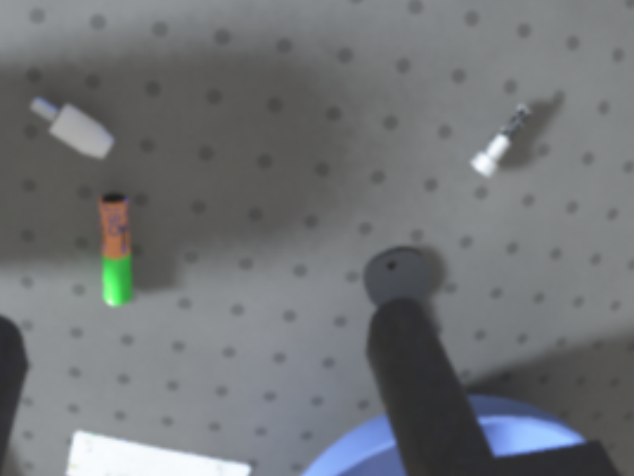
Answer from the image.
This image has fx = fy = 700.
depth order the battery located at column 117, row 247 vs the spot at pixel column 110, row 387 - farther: the spot at pixel column 110, row 387
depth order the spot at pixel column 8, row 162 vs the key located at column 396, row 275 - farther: the key located at column 396, row 275
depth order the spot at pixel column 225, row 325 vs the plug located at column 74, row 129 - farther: the spot at pixel column 225, row 325
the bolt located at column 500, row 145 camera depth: 0.259 meters
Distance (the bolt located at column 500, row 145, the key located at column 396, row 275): 0.067 meters
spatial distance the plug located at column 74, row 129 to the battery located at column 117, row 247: 0.049 meters
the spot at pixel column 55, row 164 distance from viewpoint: 0.246 meters
